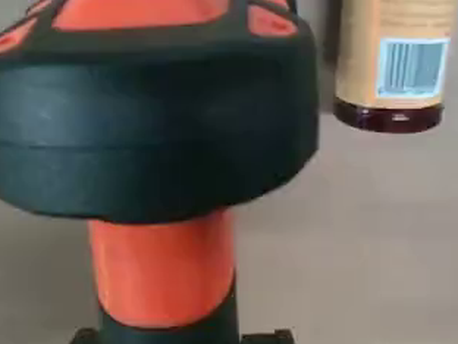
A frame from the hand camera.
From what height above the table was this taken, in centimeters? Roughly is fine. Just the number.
26
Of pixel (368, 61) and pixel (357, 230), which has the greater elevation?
pixel (368, 61)
